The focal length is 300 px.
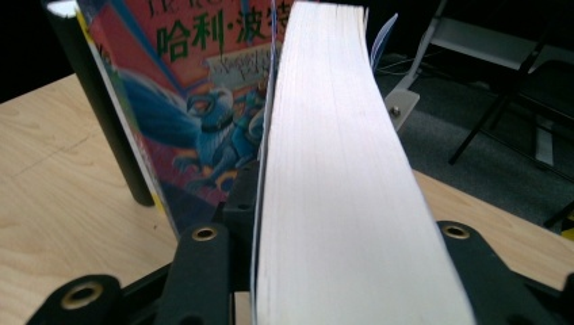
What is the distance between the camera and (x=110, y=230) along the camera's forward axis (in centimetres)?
31.4

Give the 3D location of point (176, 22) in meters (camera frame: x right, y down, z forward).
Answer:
(-0.069, -0.088, 0.183)

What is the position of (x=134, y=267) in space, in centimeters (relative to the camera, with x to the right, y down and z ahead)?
(-15.0, 10.4, 29.0)

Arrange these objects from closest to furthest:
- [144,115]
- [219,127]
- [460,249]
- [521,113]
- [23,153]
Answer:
1. [460,249]
2. [144,115]
3. [219,127]
4. [23,153]
5. [521,113]

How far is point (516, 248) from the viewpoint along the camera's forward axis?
339 millimetres

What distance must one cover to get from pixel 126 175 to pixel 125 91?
0.491 feet

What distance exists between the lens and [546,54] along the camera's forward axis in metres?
1.397

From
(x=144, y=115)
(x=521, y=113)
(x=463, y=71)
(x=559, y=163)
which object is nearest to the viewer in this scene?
(x=144, y=115)

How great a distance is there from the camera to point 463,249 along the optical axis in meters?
0.068

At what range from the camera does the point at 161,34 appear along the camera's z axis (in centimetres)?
17.9

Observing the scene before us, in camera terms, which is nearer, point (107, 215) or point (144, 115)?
point (144, 115)

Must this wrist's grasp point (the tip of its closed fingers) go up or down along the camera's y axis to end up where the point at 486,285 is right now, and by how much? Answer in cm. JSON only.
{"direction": "down", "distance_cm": 1.8}

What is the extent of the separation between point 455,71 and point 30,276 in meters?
2.195

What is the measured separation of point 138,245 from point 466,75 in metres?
2.130

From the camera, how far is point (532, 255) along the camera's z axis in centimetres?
33.6

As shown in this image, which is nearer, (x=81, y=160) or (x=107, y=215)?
(x=107, y=215)

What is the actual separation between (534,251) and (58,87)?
0.706 m

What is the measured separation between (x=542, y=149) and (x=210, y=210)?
177.8 centimetres

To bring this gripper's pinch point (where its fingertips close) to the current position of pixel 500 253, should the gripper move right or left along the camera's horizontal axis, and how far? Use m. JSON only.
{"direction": "right", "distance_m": 0.236}

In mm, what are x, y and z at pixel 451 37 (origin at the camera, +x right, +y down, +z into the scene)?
(913, -694, 1617)

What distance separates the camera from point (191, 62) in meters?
0.204

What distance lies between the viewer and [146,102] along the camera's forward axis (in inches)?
7.53

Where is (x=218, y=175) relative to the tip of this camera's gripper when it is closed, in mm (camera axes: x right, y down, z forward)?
(-72, 5, 162)

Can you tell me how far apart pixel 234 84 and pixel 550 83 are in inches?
53.83

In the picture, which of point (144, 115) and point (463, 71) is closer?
point (144, 115)

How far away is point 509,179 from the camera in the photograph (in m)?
1.324

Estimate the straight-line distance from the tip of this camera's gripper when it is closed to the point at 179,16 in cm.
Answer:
14.2
